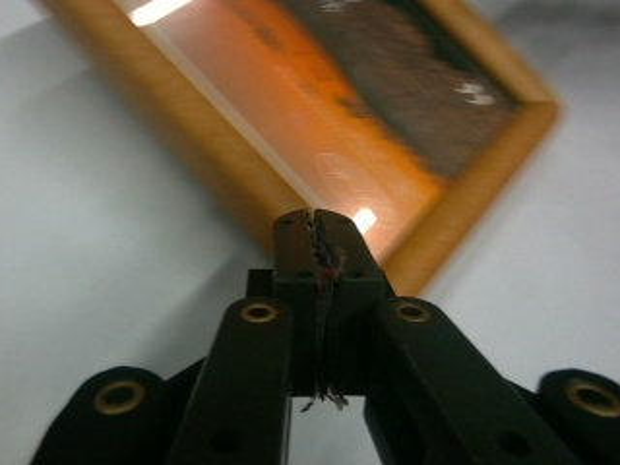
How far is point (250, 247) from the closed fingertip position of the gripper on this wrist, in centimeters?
3.1

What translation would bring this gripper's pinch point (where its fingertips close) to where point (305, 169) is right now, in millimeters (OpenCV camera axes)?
(-1, -26, 8)

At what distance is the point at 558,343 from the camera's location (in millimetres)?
138

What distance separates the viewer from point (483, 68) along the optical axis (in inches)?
6.28

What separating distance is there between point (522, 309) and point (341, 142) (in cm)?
7.9

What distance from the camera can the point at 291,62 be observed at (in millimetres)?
132

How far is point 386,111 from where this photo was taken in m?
0.139

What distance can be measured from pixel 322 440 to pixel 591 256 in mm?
114

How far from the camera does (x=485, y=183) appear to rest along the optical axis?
138 mm

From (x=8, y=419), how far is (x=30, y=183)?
0.253ft

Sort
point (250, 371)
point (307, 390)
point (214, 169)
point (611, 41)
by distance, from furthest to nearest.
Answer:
1. point (611, 41)
2. point (214, 169)
3. point (307, 390)
4. point (250, 371)

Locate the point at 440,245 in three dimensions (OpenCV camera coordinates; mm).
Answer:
(37, 4, 125)

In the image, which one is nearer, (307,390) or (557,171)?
(307,390)

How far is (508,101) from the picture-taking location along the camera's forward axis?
15.8cm

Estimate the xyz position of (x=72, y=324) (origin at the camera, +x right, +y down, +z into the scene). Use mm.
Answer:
(-70, 27, 118)

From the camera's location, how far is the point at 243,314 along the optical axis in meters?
0.071

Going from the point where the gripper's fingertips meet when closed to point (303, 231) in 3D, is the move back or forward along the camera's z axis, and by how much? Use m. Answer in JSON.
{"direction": "back", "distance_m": 0.023}

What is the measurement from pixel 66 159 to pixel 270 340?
0.398ft

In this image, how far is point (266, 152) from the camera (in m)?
0.119

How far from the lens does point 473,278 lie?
0.145 meters

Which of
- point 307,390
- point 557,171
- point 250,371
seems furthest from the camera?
point 557,171

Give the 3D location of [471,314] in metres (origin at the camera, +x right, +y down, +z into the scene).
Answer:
(0.051, 0.026, 0.138)

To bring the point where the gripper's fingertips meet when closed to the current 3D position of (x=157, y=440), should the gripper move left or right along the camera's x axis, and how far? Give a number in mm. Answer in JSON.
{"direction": "left", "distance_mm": 19}

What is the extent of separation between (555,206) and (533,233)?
0.017 meters

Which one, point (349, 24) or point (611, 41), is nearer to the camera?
point (349, 24)

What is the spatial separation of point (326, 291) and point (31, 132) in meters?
0.136

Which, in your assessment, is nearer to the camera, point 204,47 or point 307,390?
point 307,390
